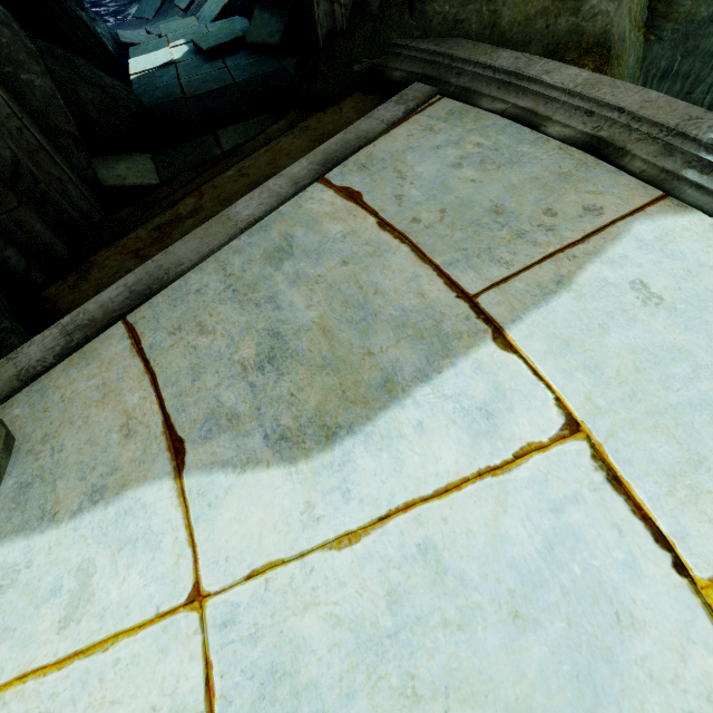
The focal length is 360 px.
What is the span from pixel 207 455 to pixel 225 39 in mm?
7873

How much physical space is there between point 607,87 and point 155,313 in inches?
114

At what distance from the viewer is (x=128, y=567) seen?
4.06 ft

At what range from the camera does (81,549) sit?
50.6 inches

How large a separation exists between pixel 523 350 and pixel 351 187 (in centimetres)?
145

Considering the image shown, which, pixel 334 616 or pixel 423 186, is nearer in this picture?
pixel 334 616

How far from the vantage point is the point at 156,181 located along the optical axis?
13.4 feet

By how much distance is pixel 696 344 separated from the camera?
1412mm

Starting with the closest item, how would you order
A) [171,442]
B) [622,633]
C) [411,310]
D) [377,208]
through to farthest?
[622,633]
[171,442]
[411,310]
[377,208]

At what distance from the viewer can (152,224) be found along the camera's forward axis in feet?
8.08

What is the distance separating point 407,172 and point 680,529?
7.05 ft

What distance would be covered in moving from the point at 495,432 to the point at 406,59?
10.1 feet

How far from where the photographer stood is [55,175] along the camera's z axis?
276 centimetres

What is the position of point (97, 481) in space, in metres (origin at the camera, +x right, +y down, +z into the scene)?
(-1.03, 0.50, 1.41)

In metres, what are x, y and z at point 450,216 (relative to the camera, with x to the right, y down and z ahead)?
(0.52, -0.77, 1.97)

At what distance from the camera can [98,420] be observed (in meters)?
1.56

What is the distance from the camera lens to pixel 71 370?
173cm

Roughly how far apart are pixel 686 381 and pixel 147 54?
9363 mm

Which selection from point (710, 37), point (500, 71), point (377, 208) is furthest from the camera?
point (710, 37)

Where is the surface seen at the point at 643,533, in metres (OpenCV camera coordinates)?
(0.89, 0.55, 1.11)

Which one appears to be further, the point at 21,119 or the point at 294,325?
the point at 21,119

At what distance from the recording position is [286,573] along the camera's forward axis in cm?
117

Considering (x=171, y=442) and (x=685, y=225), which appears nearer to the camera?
(x=171, y=442)
